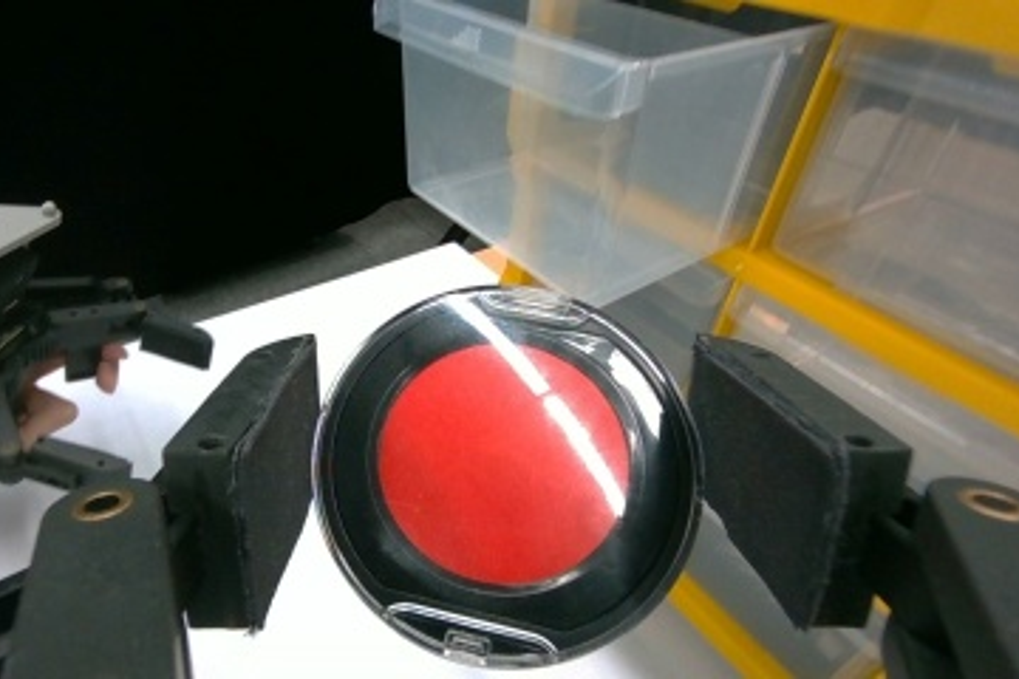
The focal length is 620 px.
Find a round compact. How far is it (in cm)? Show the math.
Position in the image: (508, 459)
Endpoints: (315, 476), (700, 476)
Span in the image = 700 - 315 = 385 px
Actual span ≈ 5.0 cm
Distance = focal length · actual span / span in the image = 620 · 5.0 / 385 = 8.1 cm
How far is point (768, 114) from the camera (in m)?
0.202
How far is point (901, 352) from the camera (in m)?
0.204
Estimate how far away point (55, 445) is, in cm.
26.7
